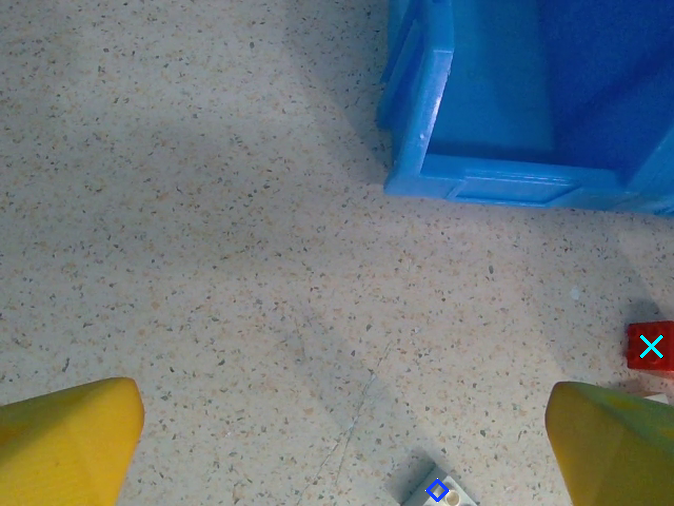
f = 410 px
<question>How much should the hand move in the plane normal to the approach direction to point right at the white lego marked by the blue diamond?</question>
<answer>2.1 in to the right, 5.8 in down</answer>
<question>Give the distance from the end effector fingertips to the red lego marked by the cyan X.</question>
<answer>10.5 in</answer>
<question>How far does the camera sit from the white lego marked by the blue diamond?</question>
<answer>8.9 in</answer>
